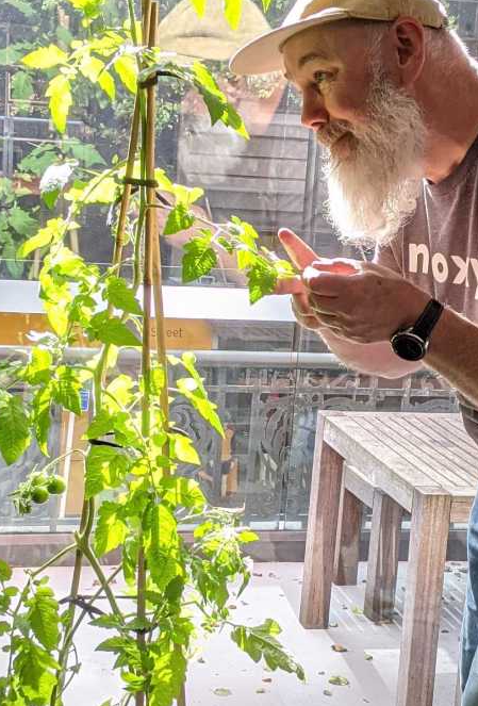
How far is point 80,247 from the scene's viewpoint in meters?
2.02

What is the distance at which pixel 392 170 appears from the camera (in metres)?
1.73

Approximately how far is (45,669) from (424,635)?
2.75 ft

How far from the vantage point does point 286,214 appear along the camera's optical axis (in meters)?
2.06

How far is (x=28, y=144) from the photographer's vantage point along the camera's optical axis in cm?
196

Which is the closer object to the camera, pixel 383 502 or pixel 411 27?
pixel 411 27

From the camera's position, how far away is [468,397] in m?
1.59

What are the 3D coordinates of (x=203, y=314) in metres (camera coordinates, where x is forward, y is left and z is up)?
(2.07, 0.06, 0.07)

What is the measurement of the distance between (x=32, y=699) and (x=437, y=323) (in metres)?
0.80

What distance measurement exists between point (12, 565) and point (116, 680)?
30 cm

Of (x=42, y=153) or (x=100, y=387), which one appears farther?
(x=42, y=153)

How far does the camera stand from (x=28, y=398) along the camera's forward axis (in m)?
2.06

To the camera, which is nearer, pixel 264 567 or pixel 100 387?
pixel 100 387

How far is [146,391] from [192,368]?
0.12 m

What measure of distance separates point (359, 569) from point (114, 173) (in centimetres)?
92

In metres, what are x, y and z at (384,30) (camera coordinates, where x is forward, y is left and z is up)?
(1.70, -0.22, 0.48)

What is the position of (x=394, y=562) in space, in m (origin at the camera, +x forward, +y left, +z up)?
(2.19, -0.30, -0.40)

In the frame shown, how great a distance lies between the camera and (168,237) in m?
2.04

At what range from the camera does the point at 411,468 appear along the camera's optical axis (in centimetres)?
217

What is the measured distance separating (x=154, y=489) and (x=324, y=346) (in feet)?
2.06

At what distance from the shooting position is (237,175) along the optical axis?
2.04 metres
